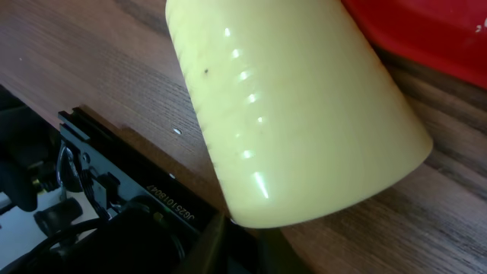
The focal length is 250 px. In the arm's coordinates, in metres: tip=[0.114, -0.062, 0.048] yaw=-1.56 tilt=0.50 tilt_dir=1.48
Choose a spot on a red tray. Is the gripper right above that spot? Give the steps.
Red tray: at (431, 30)
Going straight down, the gripper lands at: (292, 159)
Gap right in the image ≈ 0.049 m
Gap up in the image ≈ 0.069 m
Image right, in the arm's axes = (cos(yaw), sin(yaw)) = (cos(-1.56), sin(-1.56)) = (0.011, -1.000)
Image up, in the arm's axes = (-sin(yaw), cos(yaw)) = (1.000, 0.011)
Move = gap right * image right + gap up * image up = 0.049 * (0.011, -1.000) + 0.069 * (1.000, 0.011) = (0.070, -0.048) m
Goal = tip + move = (0.114, -0.062) + (0.070, -0.048) = (0.184, -0.110) m
Distance to move = sqrt(0.070^2 + (-0.048)^2) = 0.085 m
Lined up (within 0.02 m)? 0.085 >= 0.02, so no
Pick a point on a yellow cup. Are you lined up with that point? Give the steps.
Yellow cup: at (316, 138)
Going straight down, the gripper lands at: (292, 159)
Gap right in the image ≈ 0.022 m
Gap up in the image ≈ 0.039 m
Image right, in the arm's axes = (cos(yaw), sin(yaw)) = (cos(-1.56), sin(-1.56)) = (0.011, -1.000)
Image up, in the arm's axes = (-sin(yaw), cos(yaw)) = (1.000, 0.011)
Move = gap right * image right + gap up * image up = 0.022 * (0.011, -1.000) + 0.039 * (1.000, 0.011) = (0.039, -0.022) m
Goal = tip + move = (0.114, -0.062) + (0.039, -0.022) = (0.153, -0.084) m
Distance to move = sqrt(0.039^2 + (-0.022)^2) = 0.045 m
Lined up (within 0.02 m)? 0.045 >= 0.02, so no
